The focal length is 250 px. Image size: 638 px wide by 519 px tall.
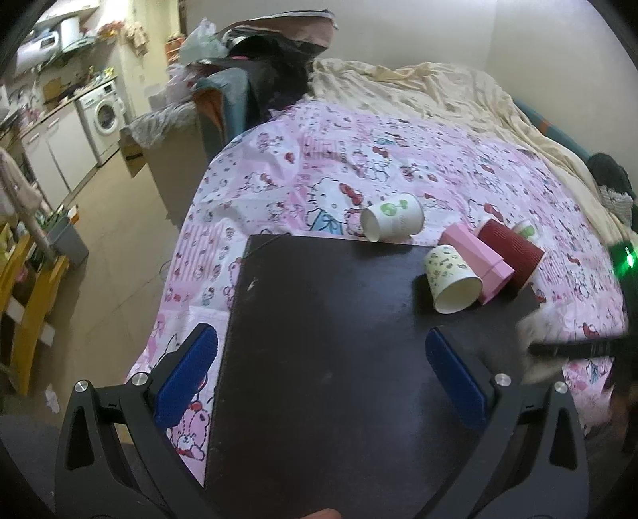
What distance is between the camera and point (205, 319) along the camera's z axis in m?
0.262

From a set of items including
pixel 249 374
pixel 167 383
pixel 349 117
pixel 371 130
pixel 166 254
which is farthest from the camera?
pixel 166 254

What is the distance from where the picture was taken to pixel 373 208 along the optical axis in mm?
342

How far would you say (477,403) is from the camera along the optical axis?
0.055 m

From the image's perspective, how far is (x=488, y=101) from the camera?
3.172 ft

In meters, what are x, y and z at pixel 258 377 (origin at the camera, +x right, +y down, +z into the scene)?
(-0.063, 0.124, 0.224)

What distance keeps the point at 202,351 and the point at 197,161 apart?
73.7 centimetres

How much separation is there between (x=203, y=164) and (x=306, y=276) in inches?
22.86

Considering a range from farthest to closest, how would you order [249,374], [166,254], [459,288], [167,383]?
[166,254] > [459,288] > [249,374] > [167,383]

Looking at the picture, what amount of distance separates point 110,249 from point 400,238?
4.655 feet

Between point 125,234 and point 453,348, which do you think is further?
point 125,234

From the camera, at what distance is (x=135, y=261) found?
946 mm

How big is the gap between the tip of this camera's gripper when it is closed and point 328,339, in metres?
0.142

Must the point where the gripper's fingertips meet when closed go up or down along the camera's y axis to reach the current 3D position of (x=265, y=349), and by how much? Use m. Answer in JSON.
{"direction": "down", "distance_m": 0.065}

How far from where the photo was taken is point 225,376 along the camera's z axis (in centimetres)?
21.8

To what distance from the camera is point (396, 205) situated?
343 millimetres

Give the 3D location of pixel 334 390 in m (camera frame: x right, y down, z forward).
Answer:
(0.015, 0.136, 0.222)

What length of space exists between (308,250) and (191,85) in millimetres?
723

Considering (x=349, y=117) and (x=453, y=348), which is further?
(x=349, y=117)

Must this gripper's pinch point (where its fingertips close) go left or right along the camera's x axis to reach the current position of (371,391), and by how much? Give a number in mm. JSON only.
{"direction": "right", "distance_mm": 53}

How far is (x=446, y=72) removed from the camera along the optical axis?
101.7cm

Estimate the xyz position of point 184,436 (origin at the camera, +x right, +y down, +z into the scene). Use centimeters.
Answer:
(-13.0, 17.2, 16.0)

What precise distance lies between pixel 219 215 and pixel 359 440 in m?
0.369

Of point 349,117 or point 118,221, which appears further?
point 118,221

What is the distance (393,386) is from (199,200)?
40.7 centimetres

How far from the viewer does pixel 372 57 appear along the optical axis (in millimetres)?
1168

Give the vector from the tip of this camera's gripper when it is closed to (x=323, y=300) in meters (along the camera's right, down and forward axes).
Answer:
(0.004, 0.018, 0.163)
